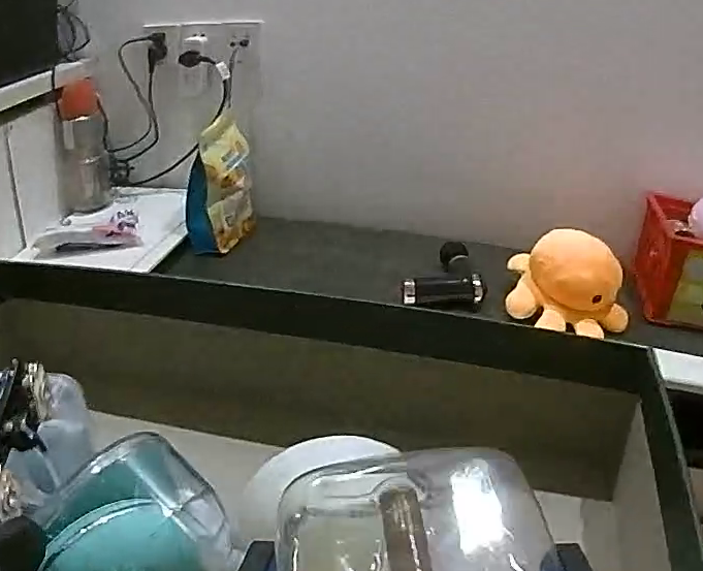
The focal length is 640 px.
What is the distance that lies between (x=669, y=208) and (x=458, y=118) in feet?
1.338

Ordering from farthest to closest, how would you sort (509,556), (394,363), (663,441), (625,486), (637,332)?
(637,332)
(394,363)
(625,486)
(663,441)
(509,556)

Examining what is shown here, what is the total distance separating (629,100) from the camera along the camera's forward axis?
3.310 ft

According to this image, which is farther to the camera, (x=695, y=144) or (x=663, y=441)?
(x=695, y=144)

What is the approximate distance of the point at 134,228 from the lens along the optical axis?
1049mm

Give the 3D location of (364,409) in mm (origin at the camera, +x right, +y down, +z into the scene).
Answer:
(5, 46, 236)

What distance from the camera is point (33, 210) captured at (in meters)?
1.075

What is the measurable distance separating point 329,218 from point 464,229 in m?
0.257

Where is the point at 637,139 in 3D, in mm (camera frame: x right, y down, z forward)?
(495, -275, 1033)

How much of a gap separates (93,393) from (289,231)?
37.27 inches

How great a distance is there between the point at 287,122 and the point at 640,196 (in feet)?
2.165

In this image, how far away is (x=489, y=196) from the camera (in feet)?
3.756

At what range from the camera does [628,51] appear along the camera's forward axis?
97.2cm

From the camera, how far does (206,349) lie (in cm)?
24.4

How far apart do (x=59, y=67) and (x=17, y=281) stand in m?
1.026

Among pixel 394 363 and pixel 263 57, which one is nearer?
pixel 394 363

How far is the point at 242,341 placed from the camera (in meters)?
0.241

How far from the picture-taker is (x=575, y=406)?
21.7cm

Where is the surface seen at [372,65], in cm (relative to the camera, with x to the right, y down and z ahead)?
(3.0, -39.2, 108.6)

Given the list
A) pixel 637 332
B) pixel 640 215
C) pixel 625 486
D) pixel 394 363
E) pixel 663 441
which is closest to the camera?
pixel 663 441

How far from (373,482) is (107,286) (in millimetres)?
172

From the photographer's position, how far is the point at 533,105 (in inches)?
41.51

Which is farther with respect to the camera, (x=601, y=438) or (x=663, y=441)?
(x=601, y=438)
